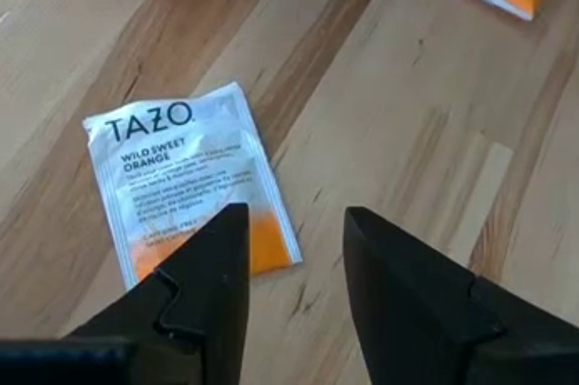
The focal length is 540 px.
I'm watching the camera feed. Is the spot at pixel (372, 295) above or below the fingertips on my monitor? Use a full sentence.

In the camera image, the spot at pixel (372, 295) is below the fingertips.

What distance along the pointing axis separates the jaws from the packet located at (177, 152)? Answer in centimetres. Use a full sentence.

To be level with the packet located at (177, 152), the gripper must still advance 10.6 cm.

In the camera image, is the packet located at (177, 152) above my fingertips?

Yes.

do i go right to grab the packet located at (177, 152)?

No.

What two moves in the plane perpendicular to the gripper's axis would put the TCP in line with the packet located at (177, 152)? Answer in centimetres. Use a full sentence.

The in-plane displacement from the gripper axis to the packet located at (177, 152) amounts to 4.3 cm left and 2.4 cm down.

